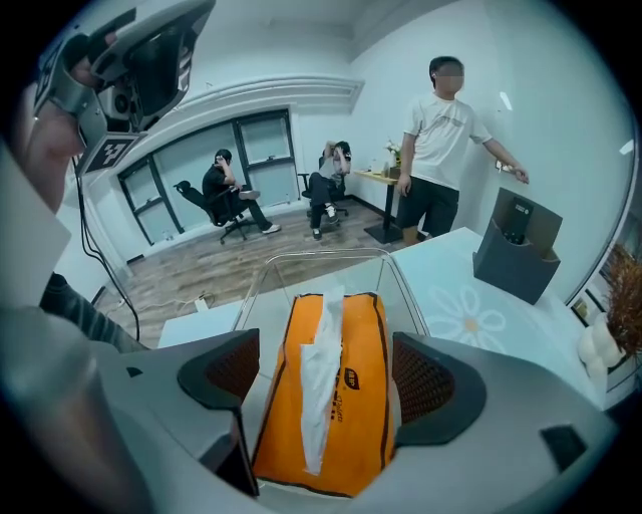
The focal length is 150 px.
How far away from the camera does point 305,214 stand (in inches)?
102.29

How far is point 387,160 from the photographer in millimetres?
1214

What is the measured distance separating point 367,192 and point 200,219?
10.423 ft

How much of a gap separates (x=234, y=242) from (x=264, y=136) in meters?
1.907

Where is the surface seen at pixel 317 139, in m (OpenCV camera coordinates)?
(-0.077, -2.040, 2.209)

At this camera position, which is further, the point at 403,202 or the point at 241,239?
the point at 241,239

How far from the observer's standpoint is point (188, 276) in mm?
1567

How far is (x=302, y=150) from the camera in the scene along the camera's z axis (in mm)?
2256

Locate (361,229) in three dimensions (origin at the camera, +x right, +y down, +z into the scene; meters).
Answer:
(0.560, -0.405, 2.083)

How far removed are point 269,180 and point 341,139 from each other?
59.73 inches

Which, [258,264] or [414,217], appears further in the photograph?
[258,264]

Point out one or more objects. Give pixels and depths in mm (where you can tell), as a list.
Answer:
- container [321, 260]
- packet [367, 351]
- table [441, 263]: 339 mm

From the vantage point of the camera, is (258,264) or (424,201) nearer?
(424,201)

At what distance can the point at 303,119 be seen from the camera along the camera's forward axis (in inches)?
76.78

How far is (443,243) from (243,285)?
1594mm

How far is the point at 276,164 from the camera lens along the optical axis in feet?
7.990

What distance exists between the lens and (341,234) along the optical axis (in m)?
2.022

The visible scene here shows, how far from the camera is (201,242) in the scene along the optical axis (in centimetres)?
217.1
